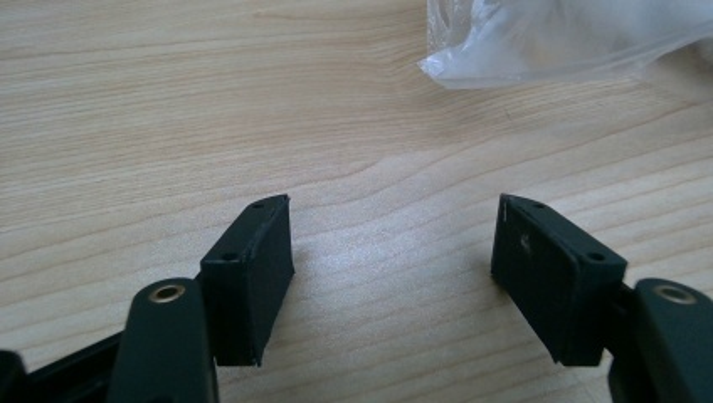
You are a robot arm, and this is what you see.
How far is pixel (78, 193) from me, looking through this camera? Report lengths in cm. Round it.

12 cm

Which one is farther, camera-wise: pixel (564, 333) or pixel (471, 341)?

pixel (471, 341)

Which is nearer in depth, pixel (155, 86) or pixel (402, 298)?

pixel (402, 298)

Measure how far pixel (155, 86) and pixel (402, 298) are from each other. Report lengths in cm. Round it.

13 cm

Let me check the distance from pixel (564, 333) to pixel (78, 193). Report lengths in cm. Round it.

14 cm

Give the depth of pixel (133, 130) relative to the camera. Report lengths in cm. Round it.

14 cm

